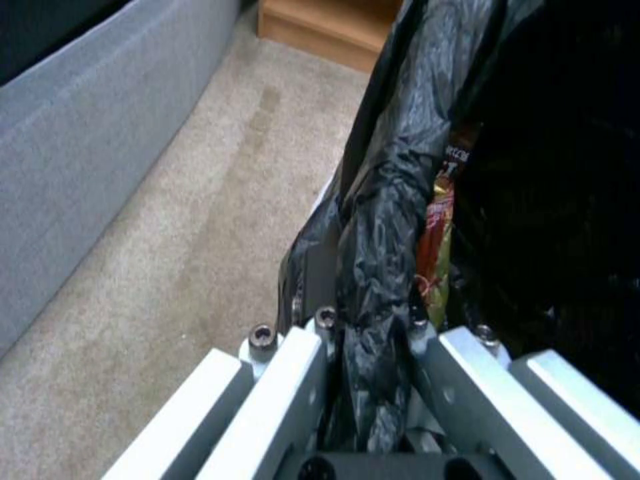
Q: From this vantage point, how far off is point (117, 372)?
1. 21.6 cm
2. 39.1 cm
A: 2
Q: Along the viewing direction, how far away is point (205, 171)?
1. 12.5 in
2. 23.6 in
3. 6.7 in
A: 2
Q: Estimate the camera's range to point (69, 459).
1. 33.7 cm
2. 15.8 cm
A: 1
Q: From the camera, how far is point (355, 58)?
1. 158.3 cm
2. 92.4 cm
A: 2
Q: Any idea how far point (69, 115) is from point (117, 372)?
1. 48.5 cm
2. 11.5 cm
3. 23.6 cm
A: 3
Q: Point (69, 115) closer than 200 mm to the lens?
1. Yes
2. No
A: 2
